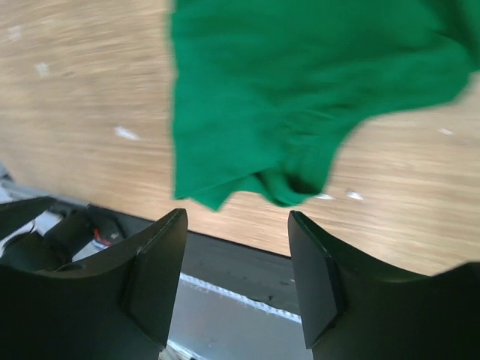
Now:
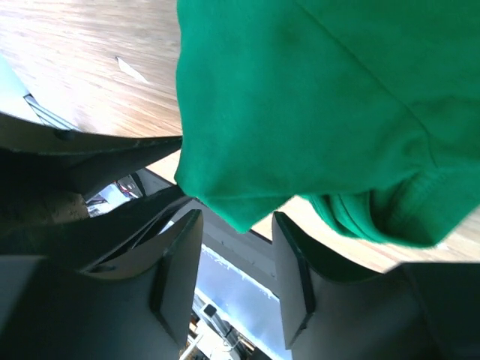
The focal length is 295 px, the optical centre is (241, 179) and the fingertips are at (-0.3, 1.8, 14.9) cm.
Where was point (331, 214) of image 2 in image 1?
[270, 193]
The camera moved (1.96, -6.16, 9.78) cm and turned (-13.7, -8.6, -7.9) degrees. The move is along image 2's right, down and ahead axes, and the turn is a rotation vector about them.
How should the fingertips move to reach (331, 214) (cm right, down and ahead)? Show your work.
Same point in image 1: (270, 193)
Lens distortion: small
With the camera's turn undone = (270, 193) rotated by (13.7, 8.6, 7.9) degrees = (319, 129)
Parallax in y = 129 - 214 = -85 px
Pixels from centre = 129 - 179 = -50 px
Depth = (focal length · move down - pixels from centre · move ahead) / parallax = (295 · (-6.16) - (-50) · 9.78) / (-85) = (-1817.2 - (-489)) / (-85) = -1328.2 / (-85) = 15.6 cm
Right of the camera = (x - centre x) · depth / focal length = (331 - 241) · 15.6 / 295 = 4.8 cm
Down from the camera = (y - centre y) · depth / focal length = (214 - 179) · 15.6 / 295 = 1.9 cm
From the fingertips = (right, down, depth) - fingertips = (4.8, 1.9, 15.6) - (-0.3, 1.8, 14.9) = (5.1, 0.1, 0.7) cm
Would closing now pinch that exact spot? no
